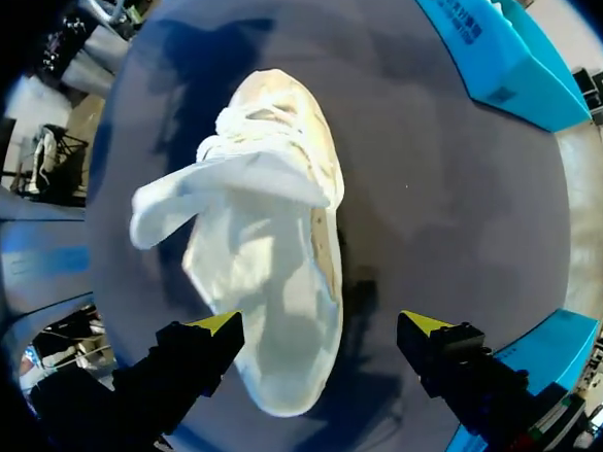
Q: Can you tell how far point column 346, row 140 is from the camera?
[A] 0.8 inches [B] 1.8 inches [C] 3.9 inches [D] 8.5 inches
A: D
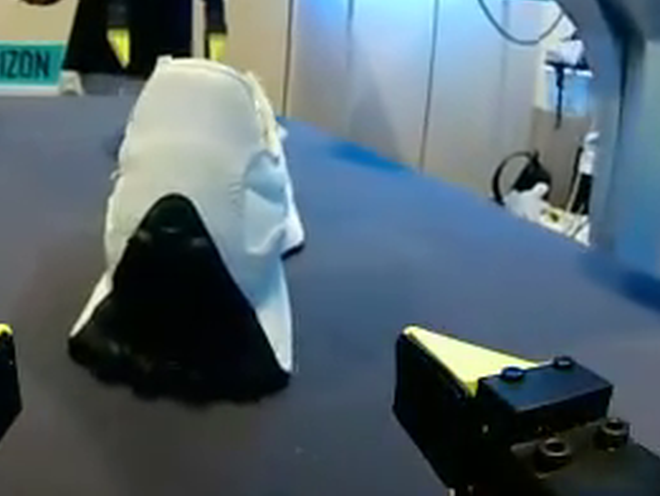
Q: Can you tell how far point column 471, row 79 is from the camera?
[A] 52.4 inches [B] 36.4 inches [C] 75.3 inches [D] 108.1 inches
A: D
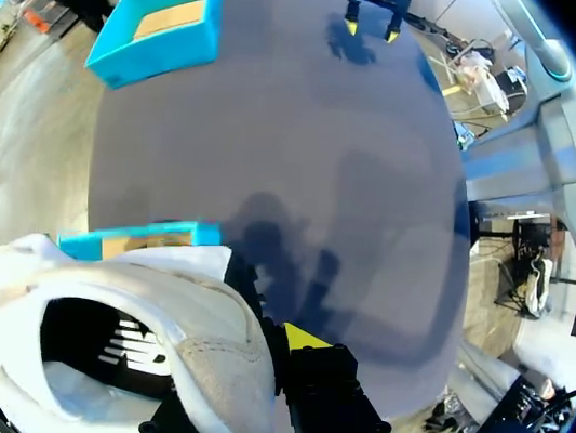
Q: Can you tell how far point column 105, row 193 is from the camera?
[A] 15.7 inches [B] 10.1 inches
A: A
